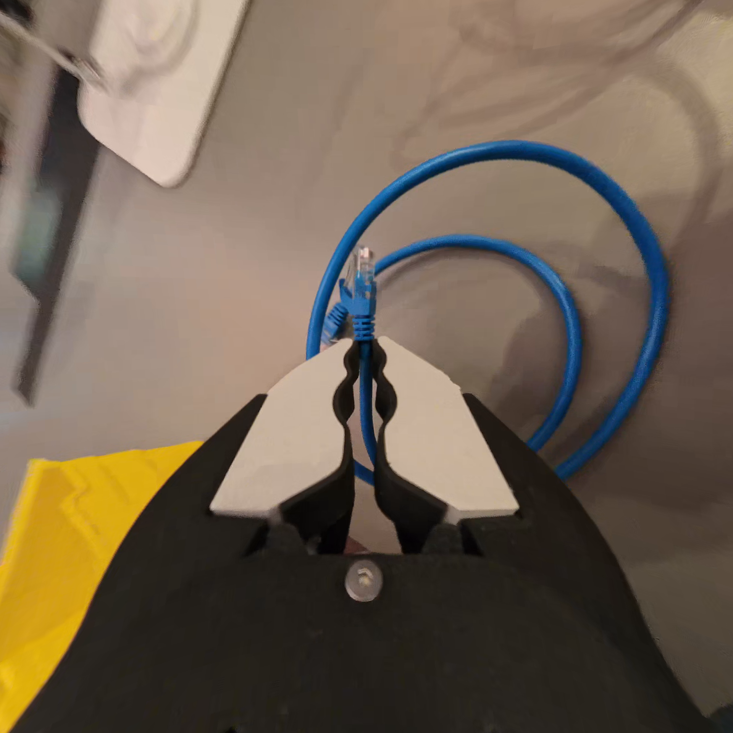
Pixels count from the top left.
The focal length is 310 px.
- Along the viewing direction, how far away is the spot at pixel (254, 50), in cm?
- Around 22.2 cm
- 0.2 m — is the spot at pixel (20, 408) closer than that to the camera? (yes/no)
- No
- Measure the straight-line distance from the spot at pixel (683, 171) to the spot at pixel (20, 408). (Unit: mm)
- Around 664 mm
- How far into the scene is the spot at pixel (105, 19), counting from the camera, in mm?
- Around 276 mm
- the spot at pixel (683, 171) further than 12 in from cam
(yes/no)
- No
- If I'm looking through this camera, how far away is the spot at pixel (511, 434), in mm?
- Around 80 mm
